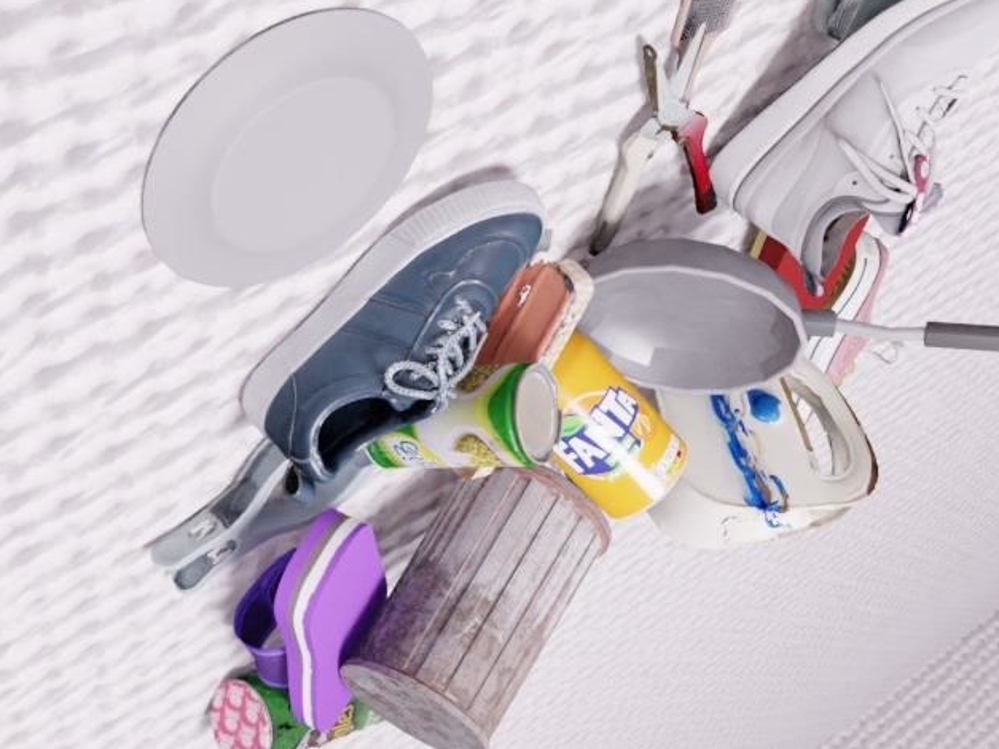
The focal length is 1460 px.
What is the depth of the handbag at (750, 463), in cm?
116.7
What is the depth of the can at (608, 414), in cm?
105.8
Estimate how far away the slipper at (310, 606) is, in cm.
104.5
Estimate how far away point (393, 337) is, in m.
0.849
